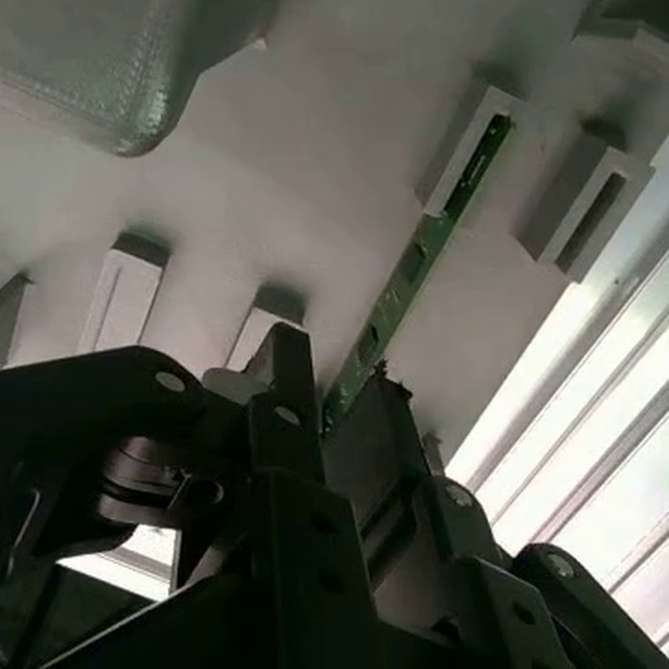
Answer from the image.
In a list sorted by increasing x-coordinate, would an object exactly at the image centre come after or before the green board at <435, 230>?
Before
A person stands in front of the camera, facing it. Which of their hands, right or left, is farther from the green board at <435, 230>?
Right
